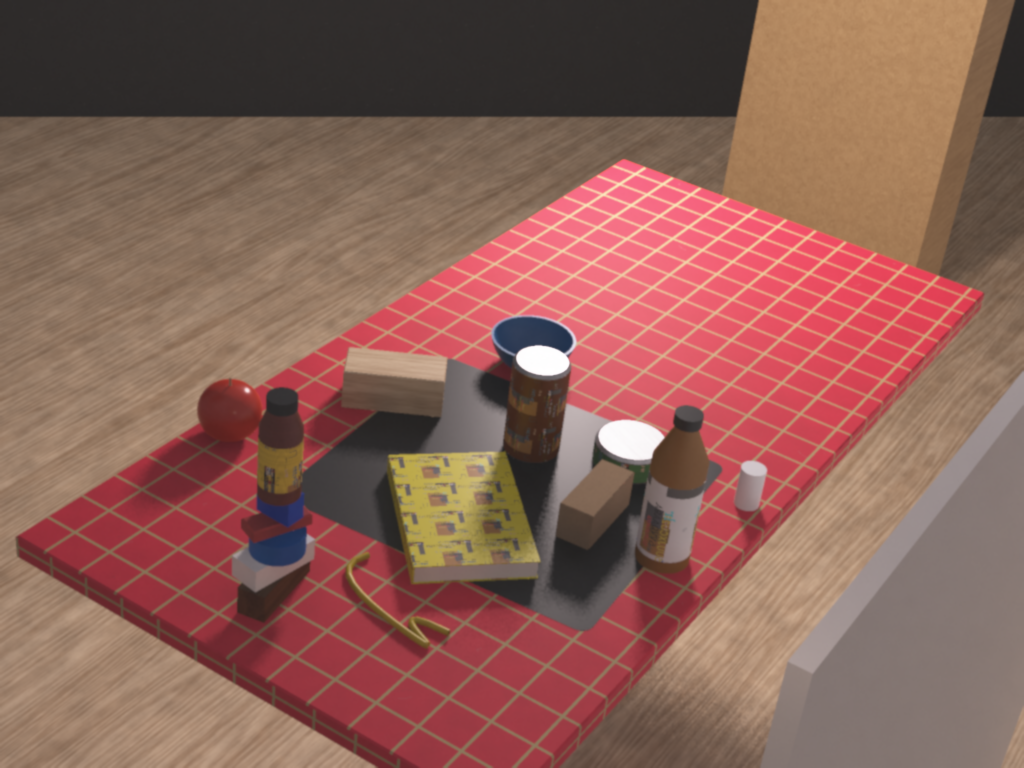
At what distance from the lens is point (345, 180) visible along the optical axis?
4341 mm

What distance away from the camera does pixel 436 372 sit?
1967 mm

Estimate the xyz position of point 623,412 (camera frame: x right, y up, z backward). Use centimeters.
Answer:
(13.5, -3.4, -203.1)

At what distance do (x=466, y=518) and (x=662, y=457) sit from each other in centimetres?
22.4

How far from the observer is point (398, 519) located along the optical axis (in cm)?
180.2

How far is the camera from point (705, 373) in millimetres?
2125

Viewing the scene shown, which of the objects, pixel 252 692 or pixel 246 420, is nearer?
pixel 252 692

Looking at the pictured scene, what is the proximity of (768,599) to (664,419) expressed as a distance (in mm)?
1160

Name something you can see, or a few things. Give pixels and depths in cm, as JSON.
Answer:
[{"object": "cylinder", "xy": [750, 485], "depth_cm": 187.0}]

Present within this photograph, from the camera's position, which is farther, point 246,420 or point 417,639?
point 246,420

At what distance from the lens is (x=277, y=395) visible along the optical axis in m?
1.564

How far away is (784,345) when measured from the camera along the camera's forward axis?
2204 millimetres

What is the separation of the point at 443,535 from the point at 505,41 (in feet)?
10.156

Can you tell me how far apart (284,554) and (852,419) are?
0.786 metres

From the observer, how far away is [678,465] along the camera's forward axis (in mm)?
1708

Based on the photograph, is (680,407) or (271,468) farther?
(680,407)

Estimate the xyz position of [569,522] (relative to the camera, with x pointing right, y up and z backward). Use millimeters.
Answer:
(61, -148, -1794)

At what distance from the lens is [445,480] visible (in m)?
1.840
